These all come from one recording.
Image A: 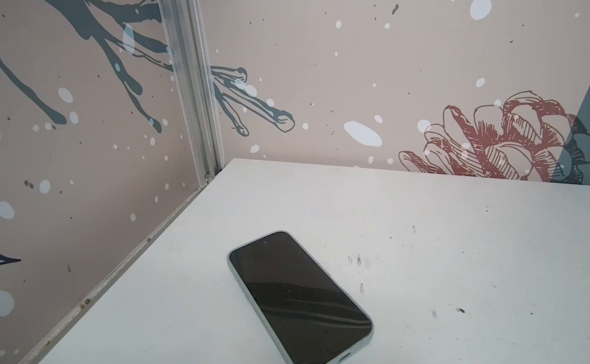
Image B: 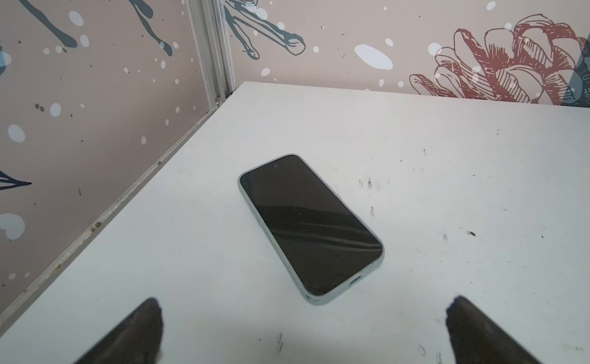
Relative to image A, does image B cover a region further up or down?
down
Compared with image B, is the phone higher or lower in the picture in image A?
lower
